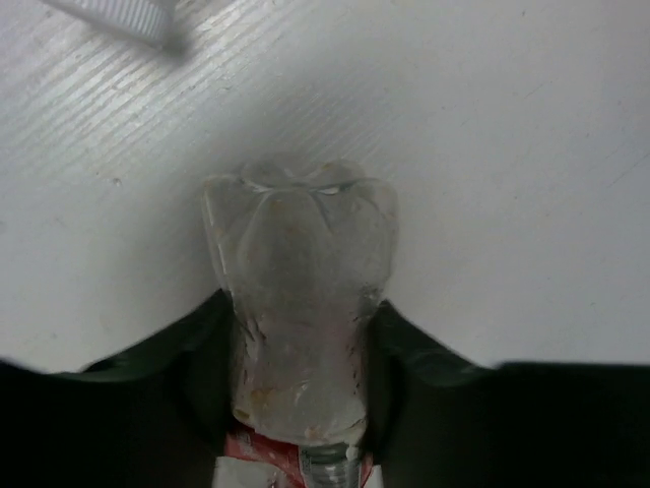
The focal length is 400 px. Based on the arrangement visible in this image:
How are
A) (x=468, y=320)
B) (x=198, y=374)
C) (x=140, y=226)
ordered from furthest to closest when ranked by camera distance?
(x=468, y=320) > (x=140, y=226) > (x=198, y=374)

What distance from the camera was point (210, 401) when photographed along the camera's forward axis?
9.8cm

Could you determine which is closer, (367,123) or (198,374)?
(198,374)

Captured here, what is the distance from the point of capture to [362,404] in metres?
0.127

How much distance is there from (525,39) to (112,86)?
15.3cm

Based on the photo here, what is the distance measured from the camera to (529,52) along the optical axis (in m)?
0.157

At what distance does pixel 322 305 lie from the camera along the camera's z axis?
12.4cm

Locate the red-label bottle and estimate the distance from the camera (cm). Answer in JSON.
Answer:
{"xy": [301, 239], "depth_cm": 12.2}

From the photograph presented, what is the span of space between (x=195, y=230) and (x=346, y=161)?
0.207ft

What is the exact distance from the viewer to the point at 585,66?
165 mm

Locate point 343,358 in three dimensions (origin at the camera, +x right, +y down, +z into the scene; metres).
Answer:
(0.008, 0.035, 0.125)

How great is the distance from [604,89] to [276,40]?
14.3 cm

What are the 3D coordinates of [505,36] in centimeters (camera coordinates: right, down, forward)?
(7.3, -8.2, 15.2)

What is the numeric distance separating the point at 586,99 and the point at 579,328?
12.1 centimetres

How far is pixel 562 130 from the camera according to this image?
173 millimetres

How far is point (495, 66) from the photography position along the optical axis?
156 millimetres

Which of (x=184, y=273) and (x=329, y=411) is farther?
(x=184, y=273)

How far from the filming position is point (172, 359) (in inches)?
3.07
